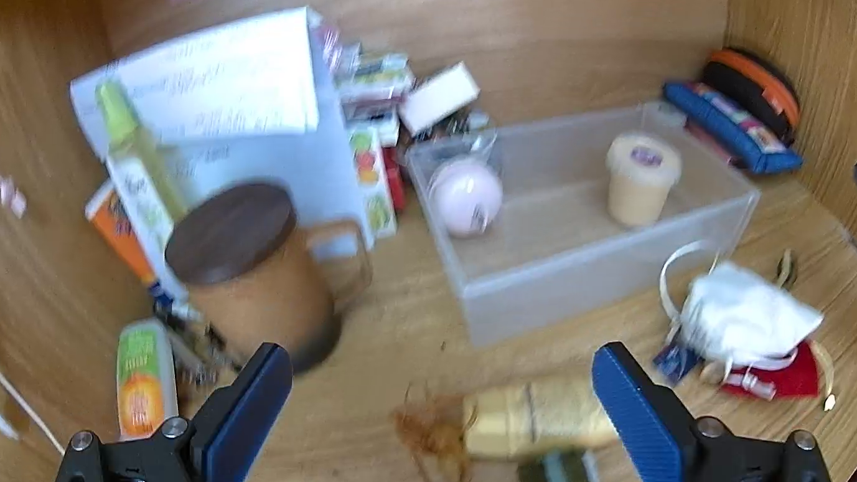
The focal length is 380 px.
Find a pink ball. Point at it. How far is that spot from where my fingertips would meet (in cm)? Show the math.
Where the fingertips would meet: at (442, 341), depth ≈ 13.1 cm
Pink ball: at (467, 199), depth ≈ 30.2 cm
Forward = object depth - fingertip depth = 30.2 - 13.1 = 17.1 cm
Right of the fingertips ≈ 1.9 cm
Down from the fingertips ≈ -6.8 cm
Distance = √(forward² + right² + down²) = √(17.1² + 1.9² + (-6.8)²) = 18.5 cm
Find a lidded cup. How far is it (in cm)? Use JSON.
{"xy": [640, 177], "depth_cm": 27.7}
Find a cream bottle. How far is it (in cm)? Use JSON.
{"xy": [537, 420], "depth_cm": 19.0}
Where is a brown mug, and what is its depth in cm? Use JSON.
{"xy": [257, 268], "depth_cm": 18.1}
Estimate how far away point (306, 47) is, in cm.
18.0
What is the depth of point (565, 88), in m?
0.426
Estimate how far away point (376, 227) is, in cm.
34.2
